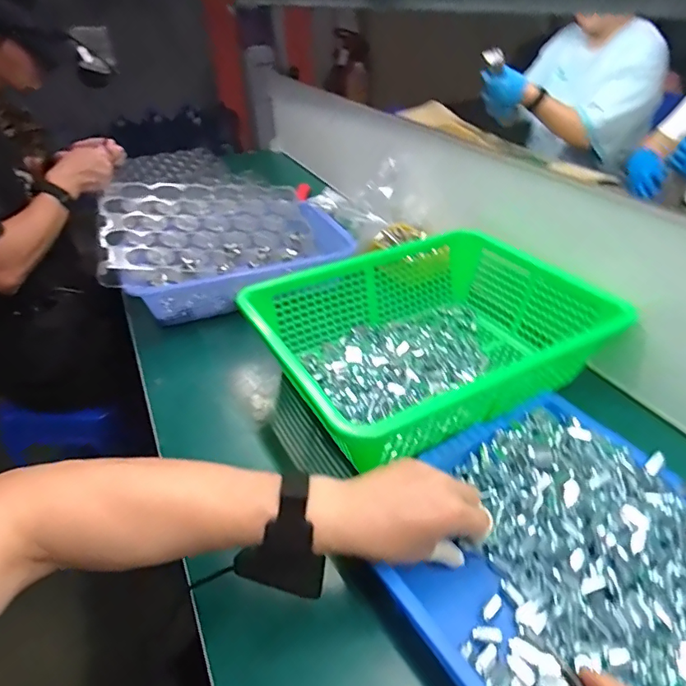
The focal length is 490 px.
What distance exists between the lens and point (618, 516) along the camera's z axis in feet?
1.395

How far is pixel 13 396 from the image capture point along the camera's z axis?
968 millimetres

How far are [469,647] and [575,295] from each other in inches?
17.15

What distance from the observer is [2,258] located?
772 mm

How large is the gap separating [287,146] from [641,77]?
1.011 metres

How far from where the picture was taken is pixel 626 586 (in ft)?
1.299

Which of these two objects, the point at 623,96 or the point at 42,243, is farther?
the point at 623,96

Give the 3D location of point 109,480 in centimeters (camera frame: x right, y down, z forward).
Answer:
(-16.0, 9.4, 33.6)

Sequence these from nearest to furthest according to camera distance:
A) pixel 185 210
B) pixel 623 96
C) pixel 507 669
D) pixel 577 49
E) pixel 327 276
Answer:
pixel 507 669, pixel 327 276, pixel 185 210, pixel 623 96, pixel 577 49

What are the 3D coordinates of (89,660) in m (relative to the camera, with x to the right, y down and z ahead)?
(-0.544, 0.680, 1.051)

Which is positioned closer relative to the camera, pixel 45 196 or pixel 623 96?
pixel 45 196

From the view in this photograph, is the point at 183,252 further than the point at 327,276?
Yes

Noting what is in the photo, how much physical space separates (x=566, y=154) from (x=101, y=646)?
1.701 m

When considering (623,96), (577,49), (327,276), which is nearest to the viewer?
(327,276)

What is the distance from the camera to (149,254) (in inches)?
29.49

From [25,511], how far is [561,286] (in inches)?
24.15

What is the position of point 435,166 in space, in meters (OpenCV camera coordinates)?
(0.193, -0.368, 1.023)

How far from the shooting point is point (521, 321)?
27.43 inches

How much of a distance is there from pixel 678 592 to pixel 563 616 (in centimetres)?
8.9

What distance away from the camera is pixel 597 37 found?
1375mm

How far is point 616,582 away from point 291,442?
36.5 cm

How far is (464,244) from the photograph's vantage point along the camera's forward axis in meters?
0.759

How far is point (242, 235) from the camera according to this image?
33.94 inches
